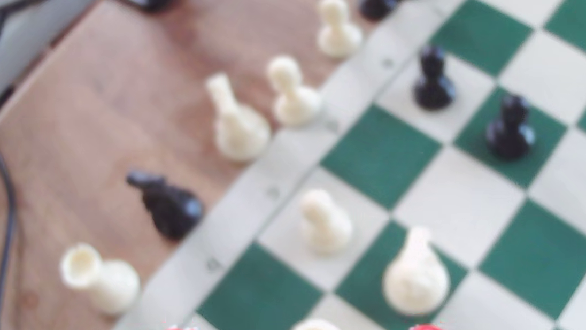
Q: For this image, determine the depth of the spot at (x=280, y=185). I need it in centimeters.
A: 25.6 centimeters or so.
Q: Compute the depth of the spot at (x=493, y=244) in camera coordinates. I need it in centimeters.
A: Estimated at 23.0 centimeters.
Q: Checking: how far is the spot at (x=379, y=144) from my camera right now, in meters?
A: Close to 0.256 meters.
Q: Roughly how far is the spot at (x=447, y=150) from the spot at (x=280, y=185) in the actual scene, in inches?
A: roughly 2.6 inches
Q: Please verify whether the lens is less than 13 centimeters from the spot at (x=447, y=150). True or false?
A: False.
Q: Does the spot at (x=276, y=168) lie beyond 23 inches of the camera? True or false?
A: False.
